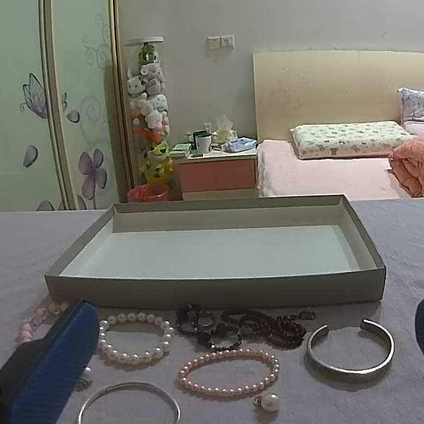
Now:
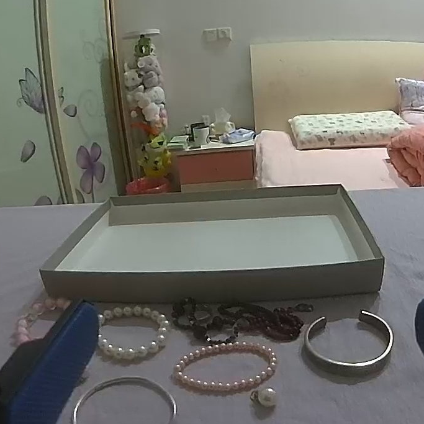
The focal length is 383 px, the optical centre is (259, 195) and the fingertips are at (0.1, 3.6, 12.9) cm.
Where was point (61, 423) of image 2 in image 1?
out of view
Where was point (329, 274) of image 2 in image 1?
[332, 283]
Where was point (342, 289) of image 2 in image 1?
[344, 298]
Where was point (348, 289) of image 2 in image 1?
[350, 298]
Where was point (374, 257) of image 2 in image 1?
[375, 266]
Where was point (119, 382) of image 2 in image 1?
[123, 386]
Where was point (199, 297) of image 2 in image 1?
[202, 304]
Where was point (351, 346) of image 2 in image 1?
[353, 353]
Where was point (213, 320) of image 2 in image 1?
[216, 326]
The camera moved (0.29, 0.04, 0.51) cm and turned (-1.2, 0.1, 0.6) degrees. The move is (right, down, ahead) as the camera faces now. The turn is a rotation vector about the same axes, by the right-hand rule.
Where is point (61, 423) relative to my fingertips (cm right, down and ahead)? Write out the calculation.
Match in image 1: out of view, so can't triangulate
Estimated depth ~ 19.4 cm
Right of the camera ~ -13.1 cm
Down from the camera ~ 15.1 cm
Offset = (right, down, depth) - fingertips = (-13.1, 15.1, 19.4) - (0.1, 3.6, 12.9) = (-13.2, 11.5, 6.5) cm
Between the fingers? no
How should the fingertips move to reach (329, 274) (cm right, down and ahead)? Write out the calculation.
Match in image 1: (332, 283)
Lens distortion: small
Without the rotation = (332, 283) rotated by (1.2, -0.1, -0.6) degrees = (332, 274)
Shift in x = 332 - 329 = 3 px, too small to triangulate
Estimated depth ~ 31.3 cm
Right of the camera ~ 5.9 cm
Down from the camera ~ 6.7 cm
Offset = (right, down, depth) - fingertips = (5.9, 6.7, 31.3) - (0.1, 3.6, 12.9) = (5.8, 3.1, 18.4) cm
Between the fingers? no
